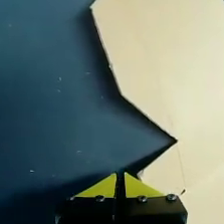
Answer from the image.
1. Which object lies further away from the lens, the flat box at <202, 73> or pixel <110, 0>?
flat box at <202, 73>
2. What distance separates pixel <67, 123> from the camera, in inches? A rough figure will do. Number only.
5
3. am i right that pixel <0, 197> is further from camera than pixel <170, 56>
No
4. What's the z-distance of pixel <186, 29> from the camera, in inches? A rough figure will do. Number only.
7
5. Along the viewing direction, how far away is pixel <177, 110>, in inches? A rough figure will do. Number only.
6
